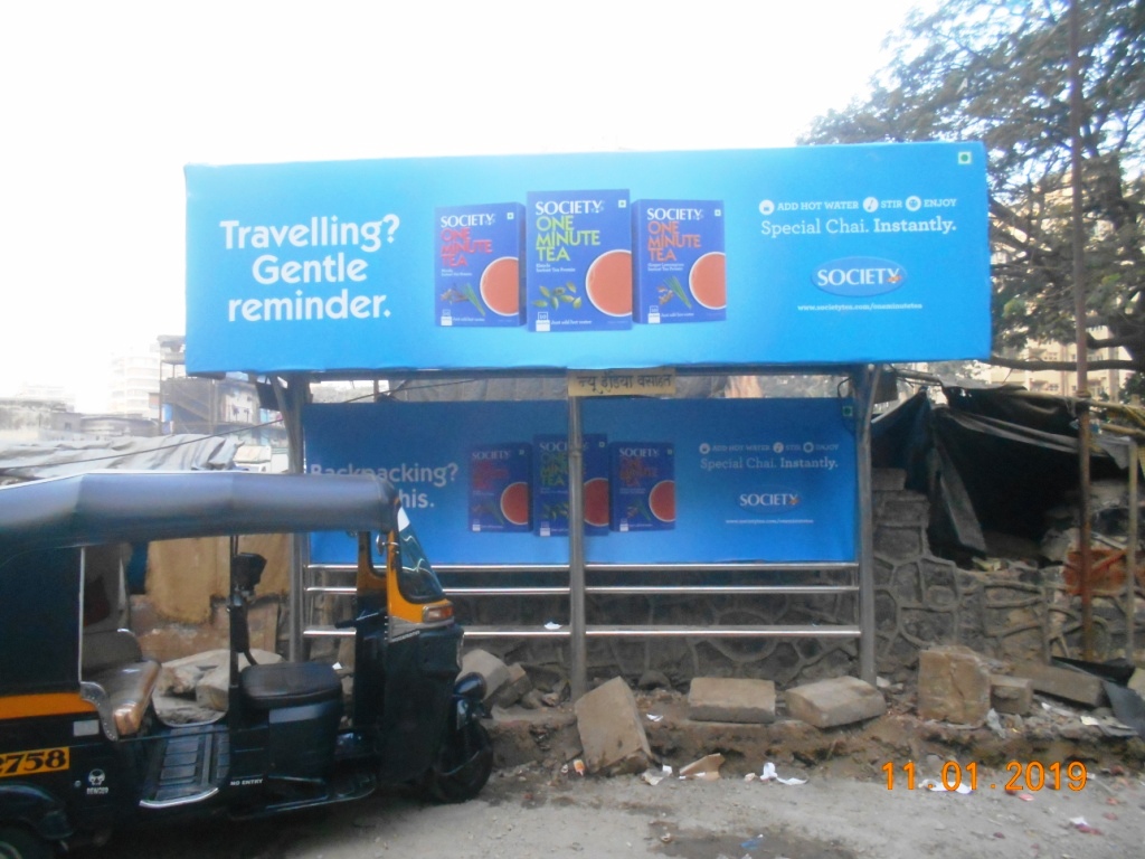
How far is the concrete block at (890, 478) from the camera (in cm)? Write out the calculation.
Endpoints: (871, 480), (906, 480)
Real size ≈ 26.7 cm
Size in pixels = 906 − 871 = 35 px
Focal length ≈ 890 px
Depth = focal length × real size ÷ size in pixels = 890 × 26.7 ÷ 35 = 678.9 cm
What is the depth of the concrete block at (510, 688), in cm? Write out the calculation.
Endpoints: (522, 666), (502, 708)
Real size ≈ 32.1 cm
Size in pixels = √((522 − 502)² + (708 − 666)²) = 47 px
Depth = focal length × real size ÷ size in pixels = 890 × 32.1 ÷ 47 = 607.9 cm
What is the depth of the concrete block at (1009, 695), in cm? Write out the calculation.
Endpoints: (990, 695), (1033, 695)
Real size ≈ 28.4 cm
Size in pixels = 1033 − 990 = 43 px
Depth = focal length × real size ÷ size in pixels = 890 × 28.4 ÷ 43 = 587.8 cm
